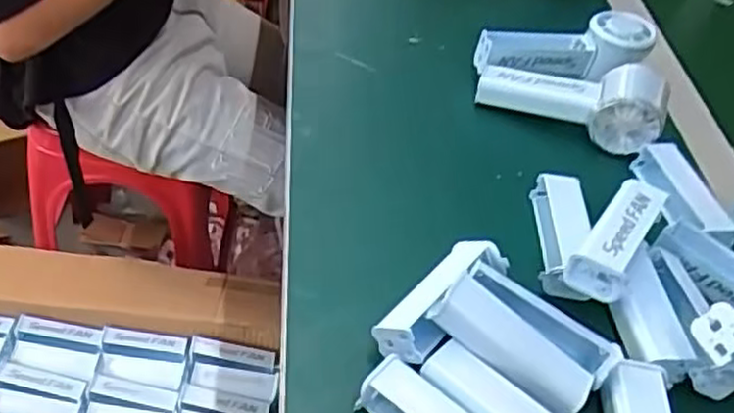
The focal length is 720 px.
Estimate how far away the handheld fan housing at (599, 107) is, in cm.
61.6
